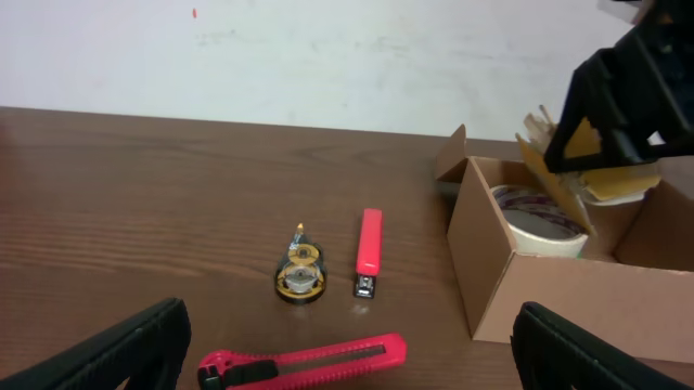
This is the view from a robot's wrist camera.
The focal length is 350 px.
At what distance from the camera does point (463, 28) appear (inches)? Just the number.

20.7

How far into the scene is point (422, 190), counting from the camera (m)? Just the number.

0.471

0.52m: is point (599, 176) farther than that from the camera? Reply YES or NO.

NO.

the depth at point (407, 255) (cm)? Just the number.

36.2

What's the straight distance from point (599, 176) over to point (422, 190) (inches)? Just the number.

9.5

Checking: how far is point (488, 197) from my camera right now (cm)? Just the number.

27.8

